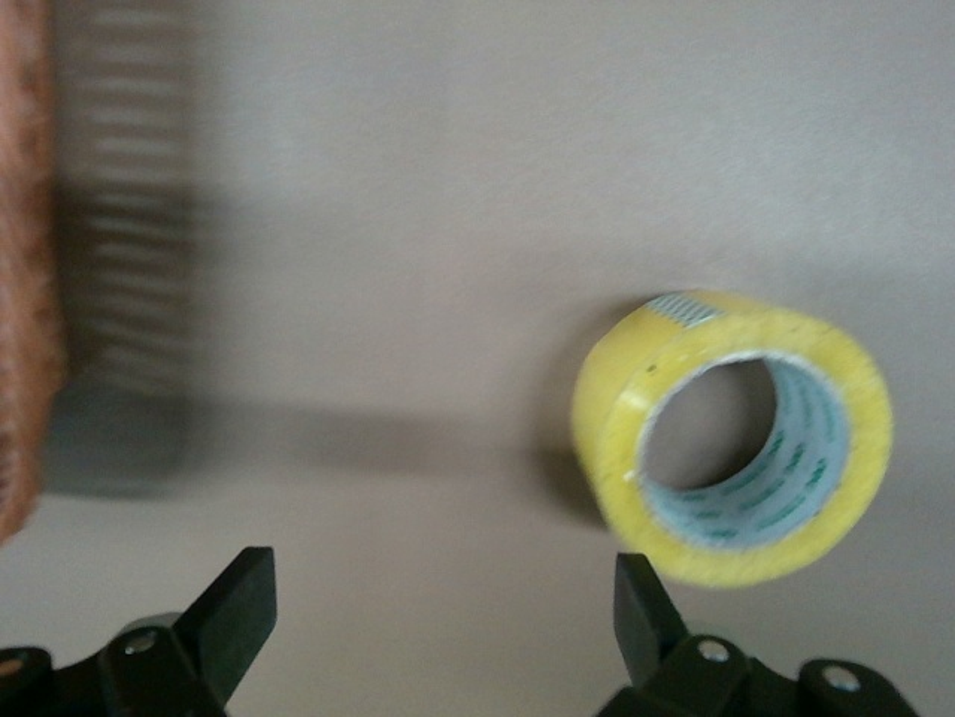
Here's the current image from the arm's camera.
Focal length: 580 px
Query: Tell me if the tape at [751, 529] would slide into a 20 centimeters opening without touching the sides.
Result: yep
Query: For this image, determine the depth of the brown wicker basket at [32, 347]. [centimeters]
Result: 17.6 centimeters
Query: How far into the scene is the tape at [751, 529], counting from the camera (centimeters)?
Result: 23.2 centimeters
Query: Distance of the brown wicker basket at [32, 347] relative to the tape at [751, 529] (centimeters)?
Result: 26.3 centimeters
